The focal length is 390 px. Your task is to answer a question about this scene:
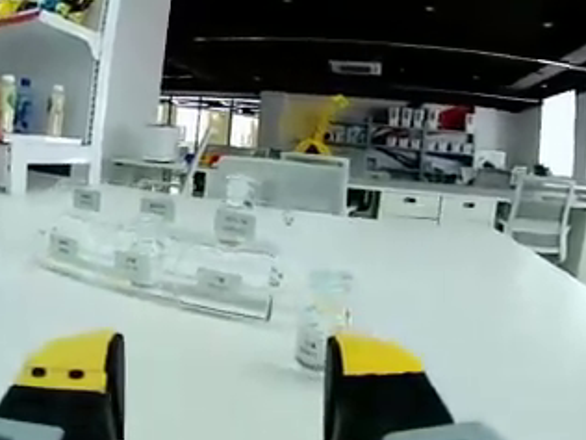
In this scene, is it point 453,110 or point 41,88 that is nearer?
point 41,88

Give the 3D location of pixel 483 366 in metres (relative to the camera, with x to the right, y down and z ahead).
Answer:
(0.195, 0.154, 0.345)

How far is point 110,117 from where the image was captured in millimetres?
2899

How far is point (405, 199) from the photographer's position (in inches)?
96.03

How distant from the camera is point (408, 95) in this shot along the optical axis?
579.9 cm

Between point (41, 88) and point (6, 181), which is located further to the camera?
point (41, 88)

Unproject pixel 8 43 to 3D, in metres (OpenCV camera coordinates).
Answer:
(-0.977, -0.581, 0.985)

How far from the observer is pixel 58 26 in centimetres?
89.0

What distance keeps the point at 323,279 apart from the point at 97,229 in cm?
32.0

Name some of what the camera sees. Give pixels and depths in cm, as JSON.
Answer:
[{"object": "rack", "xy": [158, 260], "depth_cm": 44.8}, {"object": "small bottle", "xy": [319, 318], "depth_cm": 32.5}]

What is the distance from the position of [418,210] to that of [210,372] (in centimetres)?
228.9

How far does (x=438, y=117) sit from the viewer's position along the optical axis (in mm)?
5694

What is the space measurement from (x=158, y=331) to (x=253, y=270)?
0.128 meters

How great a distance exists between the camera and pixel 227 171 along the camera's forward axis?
1.330m

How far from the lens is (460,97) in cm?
562.9

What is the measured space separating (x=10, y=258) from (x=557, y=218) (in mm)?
2758

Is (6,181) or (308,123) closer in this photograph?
(6,181)

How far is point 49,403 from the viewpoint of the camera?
0.062 meters
